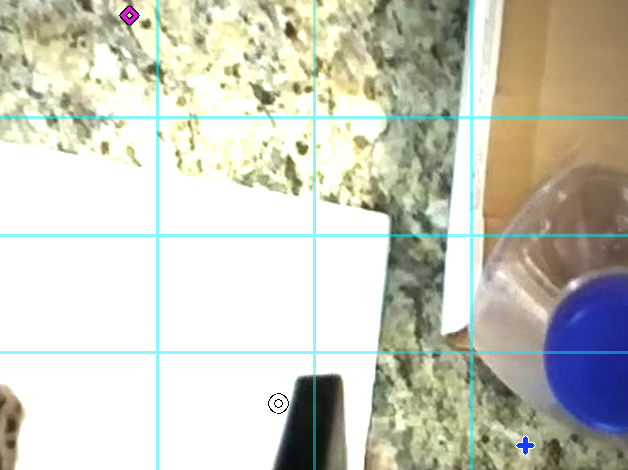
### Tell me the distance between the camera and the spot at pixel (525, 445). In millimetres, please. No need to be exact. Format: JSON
{"result_mm": 387}

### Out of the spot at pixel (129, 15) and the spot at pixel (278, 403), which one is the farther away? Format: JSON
{"result": "spot at pixel (129, 15)"}

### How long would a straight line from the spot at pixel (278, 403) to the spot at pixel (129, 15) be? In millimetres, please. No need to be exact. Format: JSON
{"result_mm": 196}

